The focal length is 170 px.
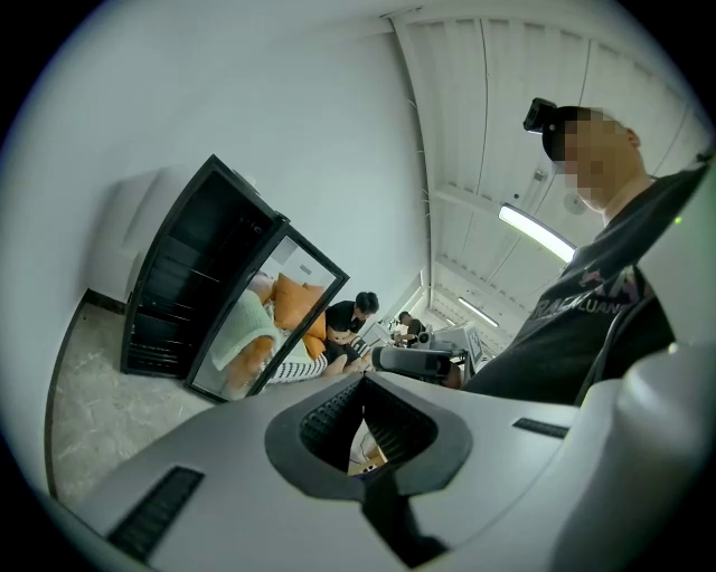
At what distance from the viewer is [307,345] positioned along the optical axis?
1.152 metres

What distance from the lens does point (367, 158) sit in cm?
133.4

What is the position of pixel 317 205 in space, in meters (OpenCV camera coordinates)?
(-0.353, -0.697, 1.300)

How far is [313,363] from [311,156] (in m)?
1.469

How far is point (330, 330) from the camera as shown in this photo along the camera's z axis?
136.5 centimetres

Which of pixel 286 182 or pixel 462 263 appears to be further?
pixel 462 263

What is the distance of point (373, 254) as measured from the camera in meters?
2.237

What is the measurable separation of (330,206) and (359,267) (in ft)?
3.139

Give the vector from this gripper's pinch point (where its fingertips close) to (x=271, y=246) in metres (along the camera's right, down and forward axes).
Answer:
(-0.369, -0.226, 0.523)

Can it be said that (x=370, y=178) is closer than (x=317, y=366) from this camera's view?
No

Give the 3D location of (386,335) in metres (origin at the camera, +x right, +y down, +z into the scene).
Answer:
(0.563, 0.994, 3.418)

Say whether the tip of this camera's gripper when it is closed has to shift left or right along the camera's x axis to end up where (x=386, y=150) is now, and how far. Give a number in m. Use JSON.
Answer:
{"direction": "right", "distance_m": 0.263}

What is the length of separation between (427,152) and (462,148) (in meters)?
0.409

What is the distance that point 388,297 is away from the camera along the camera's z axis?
10.981 ft

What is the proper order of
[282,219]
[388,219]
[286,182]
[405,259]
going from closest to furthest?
[282,219] → [286,182] → [388,219] → [405,259]

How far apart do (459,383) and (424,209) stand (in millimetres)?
2847

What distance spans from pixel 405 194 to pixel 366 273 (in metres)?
1.184

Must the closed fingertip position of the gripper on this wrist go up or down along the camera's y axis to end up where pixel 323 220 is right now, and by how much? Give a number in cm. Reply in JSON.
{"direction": "up", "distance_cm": 66.4}

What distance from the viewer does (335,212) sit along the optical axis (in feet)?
4.822

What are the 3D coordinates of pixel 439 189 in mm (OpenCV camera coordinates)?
(1118, -1396, 2043)

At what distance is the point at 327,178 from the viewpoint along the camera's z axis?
1214 millimetres

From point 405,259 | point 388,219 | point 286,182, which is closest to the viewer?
point 286,182

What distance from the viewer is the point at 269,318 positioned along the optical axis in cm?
84.6

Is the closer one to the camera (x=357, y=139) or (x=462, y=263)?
(x=357, y=139)

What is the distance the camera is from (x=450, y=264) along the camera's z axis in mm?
3568

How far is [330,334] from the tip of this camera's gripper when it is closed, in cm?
131.9

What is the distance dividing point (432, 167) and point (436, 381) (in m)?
2.414
